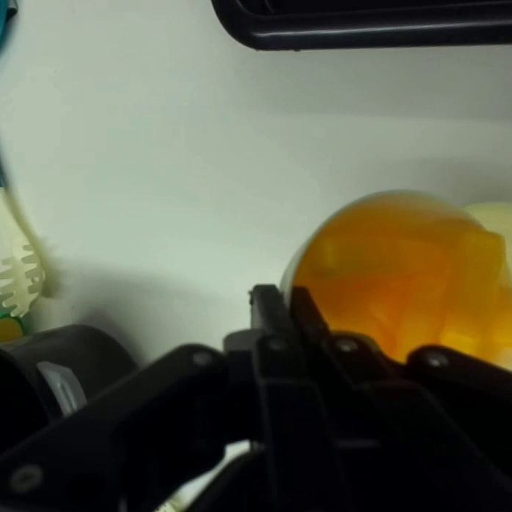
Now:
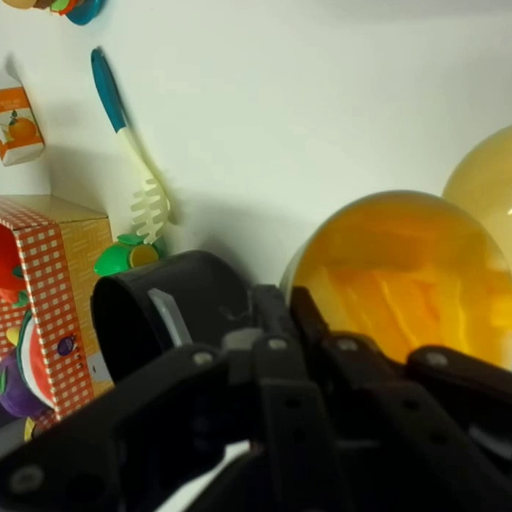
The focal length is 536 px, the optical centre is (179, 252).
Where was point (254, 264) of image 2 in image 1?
[146, 343]
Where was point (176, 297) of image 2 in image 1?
[74, 371]
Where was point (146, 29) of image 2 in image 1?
[45, 90]
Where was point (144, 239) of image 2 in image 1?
[12, 312]
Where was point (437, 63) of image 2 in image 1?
[357, 155]
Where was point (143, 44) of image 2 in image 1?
[38, 104]
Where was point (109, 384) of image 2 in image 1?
out of view
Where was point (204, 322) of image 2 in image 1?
hidden
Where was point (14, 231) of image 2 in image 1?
out of view
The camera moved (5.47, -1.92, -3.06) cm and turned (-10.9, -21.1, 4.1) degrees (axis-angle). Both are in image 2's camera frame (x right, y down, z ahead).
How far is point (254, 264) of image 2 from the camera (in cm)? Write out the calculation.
Match in image 1: (146, 343)
Lens distortion: small
Corrected for the turn = (146, 343) rotated by (10.9, 21.1, -4.1) degrees = (351, 236)
Shift in x = 351 − 254 = 97 px
Pixels from centre = 351 − 179 = 172 px
Depth = (focal length × move right − pixels from centre × move ahead) ÷ shift = (536 × 5.47 − 172 × (-3.06)) ÷ 97 = (2931.92 − (-526.32)) ÷ 97 = 3458.24 ÷ 97 = 35.7 cm
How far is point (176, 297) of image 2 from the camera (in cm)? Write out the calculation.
Match in image 1: (74, 371)
Lens distortion: small
Corrected for the turn = (74, 371) rotated by (10.9, 21.1, -4.1) degrees = (279, 266)
Shift in x = 279 − 176 = 103 px
Pixels from centre = 279 − 179 = 100 px
Depth = (focal length × move right − pixels from centre × move ahead) ÷ shift = (536 × 5.47 − 100 × (-3.06)) ÷ 103 = (2931.92 − (-306)) ÷ 103 = 3237.92 ÷ 103 = 31.4 cm
